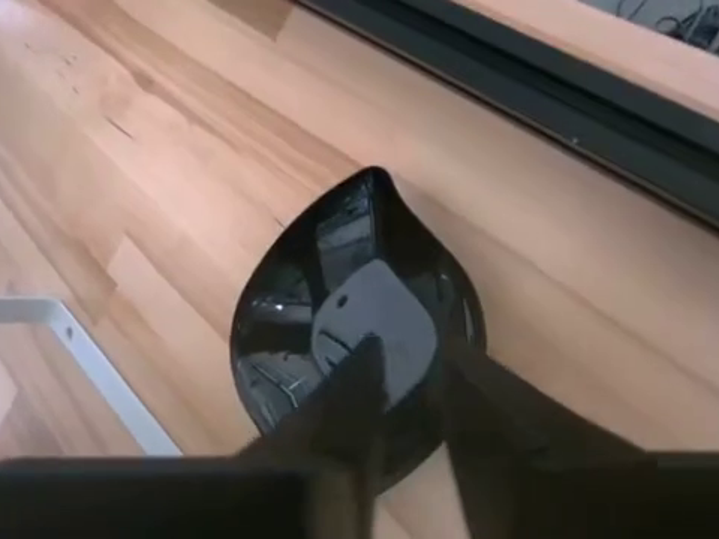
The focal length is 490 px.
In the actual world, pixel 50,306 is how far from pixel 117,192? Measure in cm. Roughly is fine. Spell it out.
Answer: seven centimetres
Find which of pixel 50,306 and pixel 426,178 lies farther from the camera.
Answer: pixel 50,306
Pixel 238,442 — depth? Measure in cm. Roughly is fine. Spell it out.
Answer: twenty centimetres
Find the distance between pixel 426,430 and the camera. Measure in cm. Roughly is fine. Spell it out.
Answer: fourteen centimetres
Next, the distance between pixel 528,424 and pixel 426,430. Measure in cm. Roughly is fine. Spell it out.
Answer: eight centimetres
